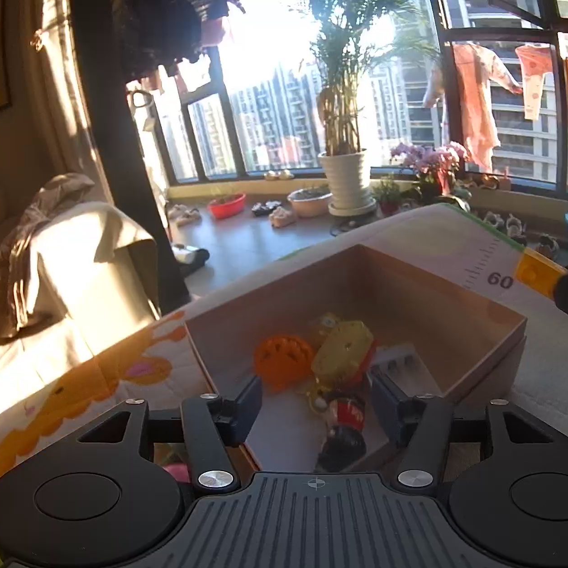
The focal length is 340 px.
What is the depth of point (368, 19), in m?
1.475
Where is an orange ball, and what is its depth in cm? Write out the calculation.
Position in the image: (282, 359)
Edge pixels: (256, 372), (314, 349)
Apparent span = sqrt((314 - 256)**2 + (372 - 349)**2) = 62 px
True span ~ 5.4 cm
Distance from the camera = focal length * true span / apparent span = 340 * 5.4 / 62 = 29.6 cm
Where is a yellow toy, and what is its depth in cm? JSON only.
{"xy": [343, 353], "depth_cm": 26.8}
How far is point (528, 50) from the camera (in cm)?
120.9
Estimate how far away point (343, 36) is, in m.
1.542
